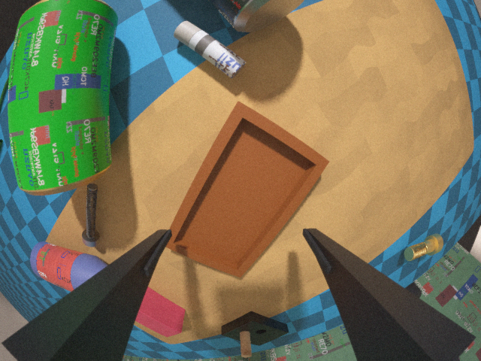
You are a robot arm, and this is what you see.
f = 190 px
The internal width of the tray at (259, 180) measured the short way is 0.06 m.
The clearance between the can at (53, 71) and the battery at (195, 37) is 0.04 m.
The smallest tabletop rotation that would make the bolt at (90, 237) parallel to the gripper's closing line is 65°.
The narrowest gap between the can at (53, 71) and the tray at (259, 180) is 0.06 m.
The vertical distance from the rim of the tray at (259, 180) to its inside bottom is 0.01 m.
